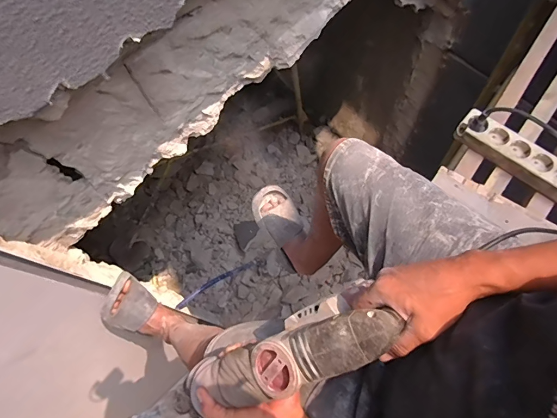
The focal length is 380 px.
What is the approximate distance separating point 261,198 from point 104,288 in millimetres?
439

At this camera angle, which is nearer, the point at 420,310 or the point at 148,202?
the point at 420,310

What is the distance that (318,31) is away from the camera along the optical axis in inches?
40.34

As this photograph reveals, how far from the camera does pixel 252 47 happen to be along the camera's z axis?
0.89 m

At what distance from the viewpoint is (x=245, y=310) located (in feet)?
7.72

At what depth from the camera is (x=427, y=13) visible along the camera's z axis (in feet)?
5.14

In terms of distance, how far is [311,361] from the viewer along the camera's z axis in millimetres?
431

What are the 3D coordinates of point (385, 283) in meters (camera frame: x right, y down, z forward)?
(0.121, 0.084, 0.420)

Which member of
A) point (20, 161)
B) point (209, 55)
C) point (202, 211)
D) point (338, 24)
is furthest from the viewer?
point (202, 211)

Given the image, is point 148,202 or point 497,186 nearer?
point 497,186

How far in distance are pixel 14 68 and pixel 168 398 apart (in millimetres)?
512

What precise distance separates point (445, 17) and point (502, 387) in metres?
1.60

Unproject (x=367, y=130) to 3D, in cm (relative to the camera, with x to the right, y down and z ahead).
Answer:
(63.8, -55.8, 268.0)

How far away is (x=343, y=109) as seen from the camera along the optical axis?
260.9 cm

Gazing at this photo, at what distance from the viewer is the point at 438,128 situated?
2.07 m

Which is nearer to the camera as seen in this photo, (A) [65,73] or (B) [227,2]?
(A) [65,73]

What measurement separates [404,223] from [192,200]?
8.061 ft

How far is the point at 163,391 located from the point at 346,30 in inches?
79.99

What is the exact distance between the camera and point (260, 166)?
2.87 m

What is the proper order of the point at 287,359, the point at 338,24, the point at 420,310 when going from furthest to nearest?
the point at 338,24
the point at 287,359
the point at 420,310

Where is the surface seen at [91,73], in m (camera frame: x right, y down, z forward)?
(-0.249, -0.180, 0.512)

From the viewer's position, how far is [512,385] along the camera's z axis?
0.941 feet

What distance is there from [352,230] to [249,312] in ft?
6.08
